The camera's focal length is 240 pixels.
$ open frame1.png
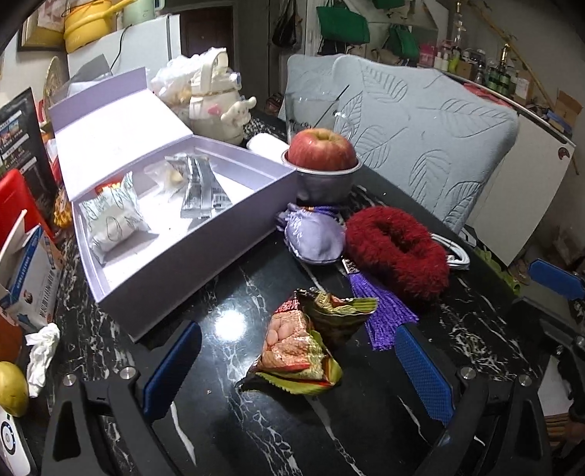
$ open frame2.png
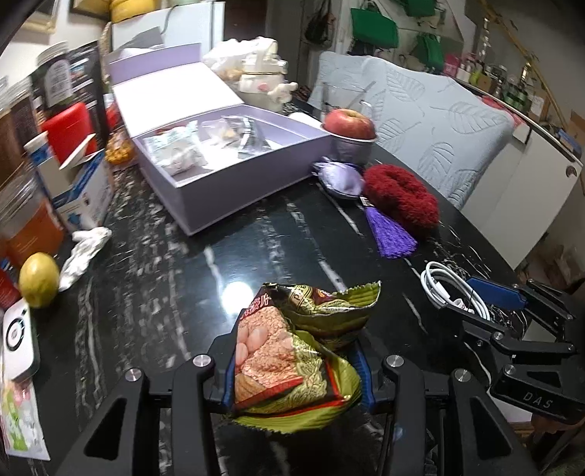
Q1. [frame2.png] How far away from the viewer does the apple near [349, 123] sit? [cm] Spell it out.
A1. Thirty centimetres.

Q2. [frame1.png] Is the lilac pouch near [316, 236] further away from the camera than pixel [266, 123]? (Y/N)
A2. N.

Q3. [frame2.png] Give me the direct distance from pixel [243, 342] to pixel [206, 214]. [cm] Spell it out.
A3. Eighteen centimetres.

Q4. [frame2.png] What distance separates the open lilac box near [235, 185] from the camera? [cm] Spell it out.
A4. Twenty-four centimetres.

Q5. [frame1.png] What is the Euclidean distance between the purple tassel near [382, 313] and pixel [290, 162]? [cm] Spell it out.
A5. Nineteen centimetres.

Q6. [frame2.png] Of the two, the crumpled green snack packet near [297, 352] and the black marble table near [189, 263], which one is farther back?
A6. The black marble table.

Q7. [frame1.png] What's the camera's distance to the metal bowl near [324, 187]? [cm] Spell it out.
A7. Twenty-six centimetres.

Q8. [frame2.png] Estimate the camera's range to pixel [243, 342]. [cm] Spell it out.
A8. Eight centimetres.

